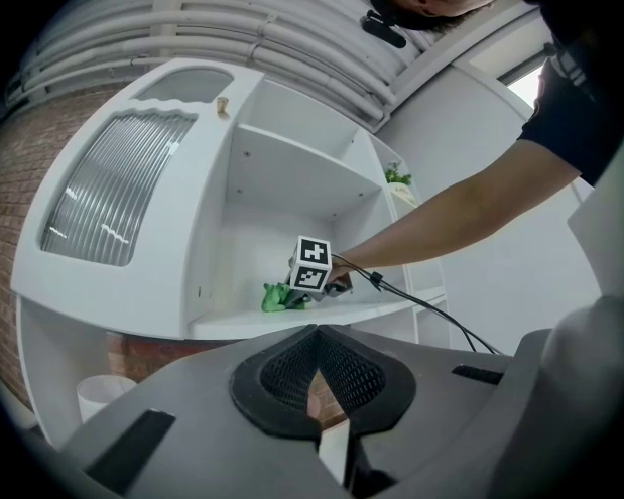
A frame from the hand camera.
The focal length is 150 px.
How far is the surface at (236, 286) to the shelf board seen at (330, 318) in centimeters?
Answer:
~27 cm
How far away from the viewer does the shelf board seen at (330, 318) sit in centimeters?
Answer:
~19 cm
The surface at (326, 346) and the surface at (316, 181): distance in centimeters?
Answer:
~37 cm
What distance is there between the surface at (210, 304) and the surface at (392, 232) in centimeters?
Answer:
~37 cm
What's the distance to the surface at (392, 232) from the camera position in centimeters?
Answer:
~23 cm
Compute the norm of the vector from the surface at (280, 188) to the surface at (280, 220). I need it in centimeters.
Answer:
~11 cm
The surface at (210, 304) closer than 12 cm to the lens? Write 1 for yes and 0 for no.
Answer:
0
